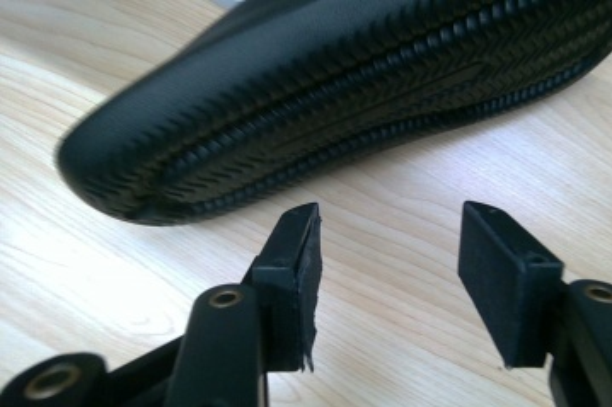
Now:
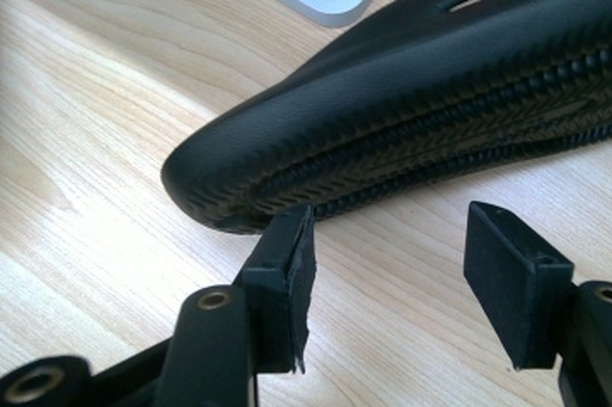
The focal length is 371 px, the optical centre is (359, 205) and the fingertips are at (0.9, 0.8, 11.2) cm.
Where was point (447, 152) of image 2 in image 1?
[353, 125]
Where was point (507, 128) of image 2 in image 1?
[407, 97]
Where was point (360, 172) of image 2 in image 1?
[266, 151]
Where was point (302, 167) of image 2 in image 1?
[199, 148]
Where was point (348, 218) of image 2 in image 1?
[274, 202]
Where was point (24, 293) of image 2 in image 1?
out of view
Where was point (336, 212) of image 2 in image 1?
[258, 196]
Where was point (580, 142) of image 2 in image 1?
[494, 110]
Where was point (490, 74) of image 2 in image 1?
[379, 33]
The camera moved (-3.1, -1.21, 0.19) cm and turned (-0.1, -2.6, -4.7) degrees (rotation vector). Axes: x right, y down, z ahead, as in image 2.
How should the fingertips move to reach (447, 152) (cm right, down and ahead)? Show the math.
In image 1: (353, 125)
Lens distortion: small
With the camera's turn undone = (353, 125) rotated by (0.1, 2.6, 4.7) degrees = (376, 125)
Shift in x = 376 − 447 = -71 px
Pixels from centre = 376 − 359 = 17 px
Depth = (focal length × move right − pixels from centre × move ahead) ÷ shift = (371 × (-3.1) − 17 × 0.19) ÷ (-71) = (-1150.1 − 3.23) ÷ (-71) = -1153.33 ÷ (-71) = 16.2 cm
Right of the camera = (x − centre x) × depth ÷ focal length = (447 − 359) × 16.2 ÷ 371 = 3.8 cm
Down from the camera = (y − centre y) × depth ÷ focal length = (152 − 205) × 16.2 ÷ 371 = -2.3 cm
From the fingertips = (right, down, depth) − fingertips = (3.8, -2.3, 16.2) − (0.9, 0.8, 11.2) = (2.9, -3.1, 5.0) cm
Between the fingers? no
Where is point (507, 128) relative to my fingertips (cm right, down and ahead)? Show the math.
In image 1: (407, 97)
Lens distortion: small
With the camera's turn undone = (407, 97) rotated by (0.1, 2.6, 4.7) degrees = (433, 101)
Shift in x = 433 − 507 = -74 px
Pixels from centre = 433 − 359 = 74 px
Depth = (focal length × move right − pixels from centre × move ahead) ÷ shift = (371 × (-3.1) − 74 × 0.19) ÷ (-74) = (-1150.1 − 14.06) ÷ (-74) = -1164.16 ÷ (-74) = 15.7 cm
Right of the camera = (x − centre x) × depth ÷ focal length = (507 − 359) × 15.7 ÷ 371 = 6.3 cm
Down from the camera = (y − centre y) × depth ÷ focal length = (128 − 205) × 15.7 ÷ 371 = -3.3 cm
From the fingertips = (right, down, depth) − fingertips = (6.3, -3.3, 15.7) − (0.9, 0.8, 11.2) = (5.4, -4.1, 4.5) cm
Between the fingers? no
